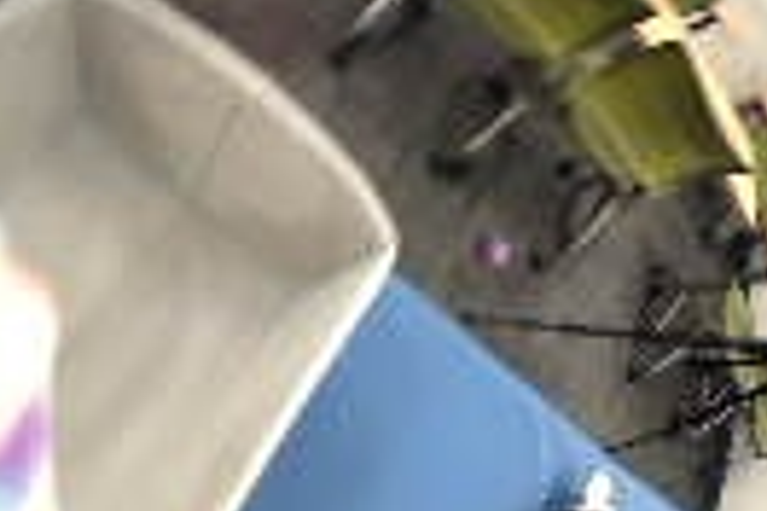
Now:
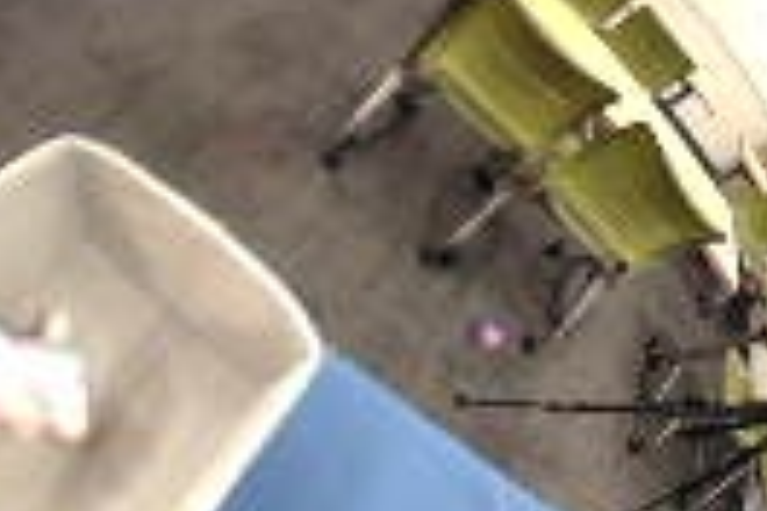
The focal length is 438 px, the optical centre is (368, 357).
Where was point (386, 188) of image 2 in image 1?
[394, 93]
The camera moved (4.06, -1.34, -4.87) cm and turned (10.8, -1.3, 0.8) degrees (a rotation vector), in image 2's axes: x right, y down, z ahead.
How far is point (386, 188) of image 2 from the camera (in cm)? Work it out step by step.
Same point in image 1: (394, 93)
Lens distortion: too large to triangulate
Depth ≈ 145.9 cm
